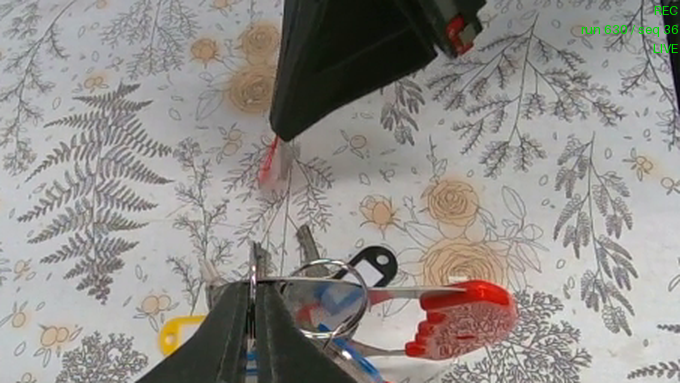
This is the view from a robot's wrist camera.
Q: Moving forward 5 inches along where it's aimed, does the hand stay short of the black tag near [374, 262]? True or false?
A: false
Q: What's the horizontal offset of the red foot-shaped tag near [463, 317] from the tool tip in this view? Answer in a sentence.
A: The lateral shift required before the jaws line up with the red foot-shaped tag near [463, 317] is 2.5 inches right.
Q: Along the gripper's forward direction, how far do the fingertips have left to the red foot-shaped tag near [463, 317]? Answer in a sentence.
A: The along-axis distance from the fingertips to the red foot-shaped tag near [463, 317] works out to 0.4 inches.
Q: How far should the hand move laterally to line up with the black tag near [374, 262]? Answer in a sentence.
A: Taken left-right from the claw, the black tag near [374, 262] is located 2.4 inches right.
